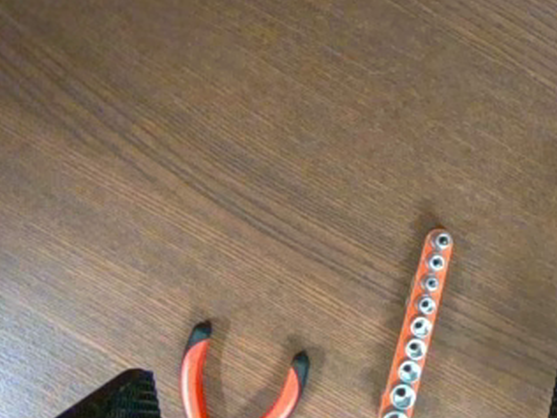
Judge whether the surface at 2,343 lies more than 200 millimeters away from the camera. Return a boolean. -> true
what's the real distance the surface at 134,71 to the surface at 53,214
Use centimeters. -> About 9.9 centimeters, straight-line.
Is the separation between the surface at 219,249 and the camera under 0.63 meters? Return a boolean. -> true
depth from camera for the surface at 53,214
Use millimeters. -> The surface at 53,214 sits about 365 millimeters away.
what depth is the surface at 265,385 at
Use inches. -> The depth is 13.6 inches.
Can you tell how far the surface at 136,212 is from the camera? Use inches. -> I'd estimate 14.2 inches.
